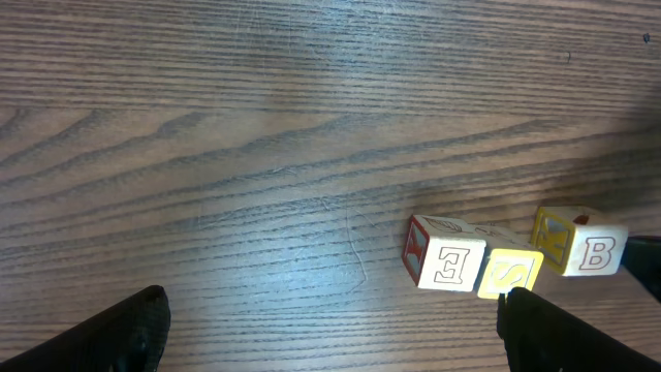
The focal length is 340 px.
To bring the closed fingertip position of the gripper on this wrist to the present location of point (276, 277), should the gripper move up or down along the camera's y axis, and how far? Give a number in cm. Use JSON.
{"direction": "down", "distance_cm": 1.9}

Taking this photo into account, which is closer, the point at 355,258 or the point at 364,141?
the point at 364,141

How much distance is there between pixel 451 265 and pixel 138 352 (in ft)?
0.456

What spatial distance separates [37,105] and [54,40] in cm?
3.2

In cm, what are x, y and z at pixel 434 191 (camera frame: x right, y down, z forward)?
(5.8, 0.3, 18.9)

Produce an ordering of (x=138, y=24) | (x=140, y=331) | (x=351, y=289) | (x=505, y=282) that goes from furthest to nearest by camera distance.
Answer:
(x=351, y=289) > (x=505, y=282) > (x=138, y=24) > (x=140, y=331)

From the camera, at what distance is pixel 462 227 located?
0.591 feet

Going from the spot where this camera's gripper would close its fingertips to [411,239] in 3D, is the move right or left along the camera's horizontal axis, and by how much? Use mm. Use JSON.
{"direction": "right", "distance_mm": 46}

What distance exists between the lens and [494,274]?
0.568 feet

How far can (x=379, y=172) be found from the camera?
182 millimetres

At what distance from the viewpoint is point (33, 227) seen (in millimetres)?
174

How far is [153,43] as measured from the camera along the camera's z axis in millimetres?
153

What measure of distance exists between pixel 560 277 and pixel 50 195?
0.987 ft

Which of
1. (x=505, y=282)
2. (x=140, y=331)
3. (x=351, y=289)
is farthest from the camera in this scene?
(x=351, y=289)

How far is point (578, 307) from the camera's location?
0.225 metres

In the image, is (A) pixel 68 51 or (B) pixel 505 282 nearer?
(A) pixel 68 51

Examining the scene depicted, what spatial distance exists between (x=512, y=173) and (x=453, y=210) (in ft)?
0.127

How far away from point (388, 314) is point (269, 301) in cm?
7.6

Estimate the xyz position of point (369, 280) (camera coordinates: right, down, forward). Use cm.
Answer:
(2.3, 5.7, 20.3)

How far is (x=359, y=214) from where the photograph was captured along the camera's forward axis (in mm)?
189

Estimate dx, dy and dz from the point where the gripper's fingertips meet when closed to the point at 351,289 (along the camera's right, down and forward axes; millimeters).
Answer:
(13, 29, 109)

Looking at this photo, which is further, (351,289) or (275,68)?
(351,289)

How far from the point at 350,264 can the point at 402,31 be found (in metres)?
0.128

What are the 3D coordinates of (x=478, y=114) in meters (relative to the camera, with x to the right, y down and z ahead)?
(0.078, -0.039, 0.177)

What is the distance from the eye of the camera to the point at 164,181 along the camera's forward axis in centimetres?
17.3

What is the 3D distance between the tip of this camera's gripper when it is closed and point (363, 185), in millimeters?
97

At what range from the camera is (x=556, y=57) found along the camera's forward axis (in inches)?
6.75
